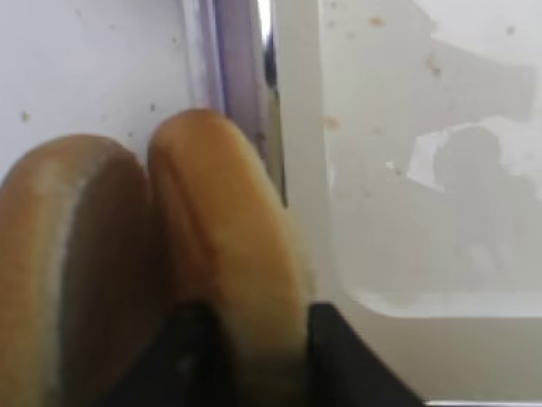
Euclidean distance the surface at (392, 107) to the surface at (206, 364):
8.4cm
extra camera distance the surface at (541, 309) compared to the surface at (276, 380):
7.7cm
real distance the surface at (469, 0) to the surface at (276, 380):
9.6cm
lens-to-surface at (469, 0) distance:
15.2cm
